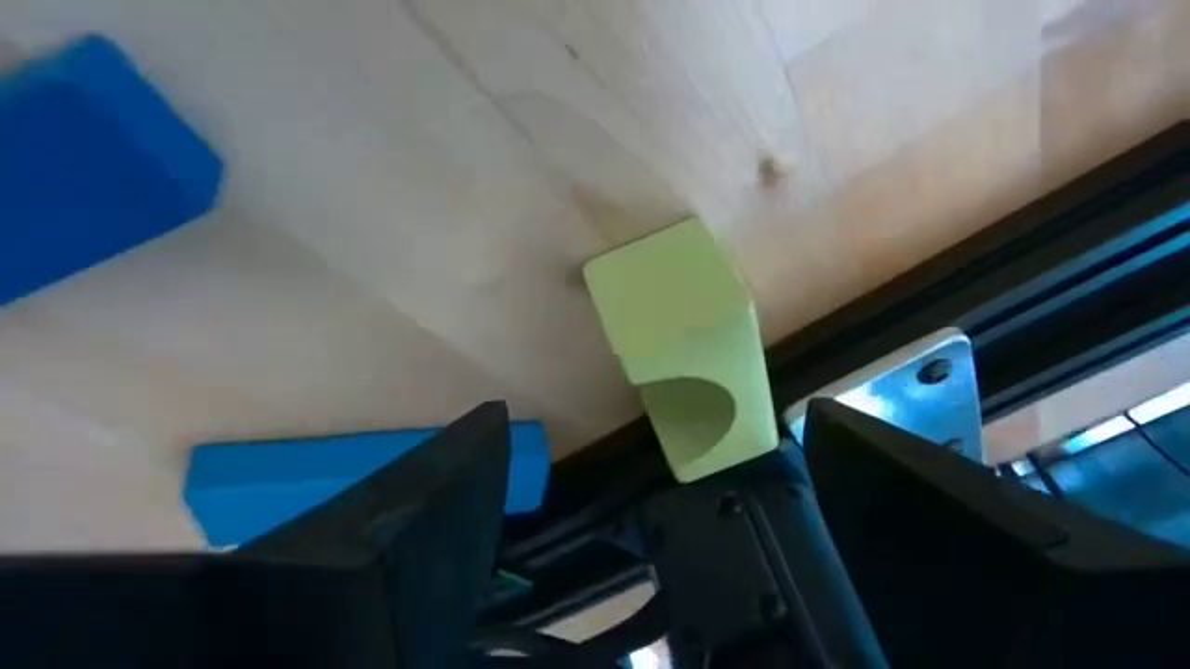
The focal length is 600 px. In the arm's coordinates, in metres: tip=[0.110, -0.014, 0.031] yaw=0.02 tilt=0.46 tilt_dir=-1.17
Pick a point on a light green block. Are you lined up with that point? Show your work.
Light green block: pixel (687, 350)
Going straight down, the gripper lands at: (636, 391)
Gap right in the picture ≈ 0.009 m
Gap up in the picture ≈ 0.009 m
Picture right, in the arm's axes = (cos(yaw), sin(yaw)) = (cos(0.02), sin(0.02)) = (1.000, 0.020)
Picture up, in the arm's axes = (-sin(yaw), cos(yaw)) = (-0.020, 1.000)
Move = gap right × picture right + gap up × picture up = 0.009 × (1.000, 0.020) + 0.009 × (-0.020, 1.000) = (0.009, 0.009) m
Target = tip + move = (0.110, -0.014) + (0.009, 0.009) = (0.119, -0.005) m
Length of the move = √(0.009² + 0.009²) = 0.013 m
Lined up (within 0.02 m)? 0.013 < 0.02, so yes
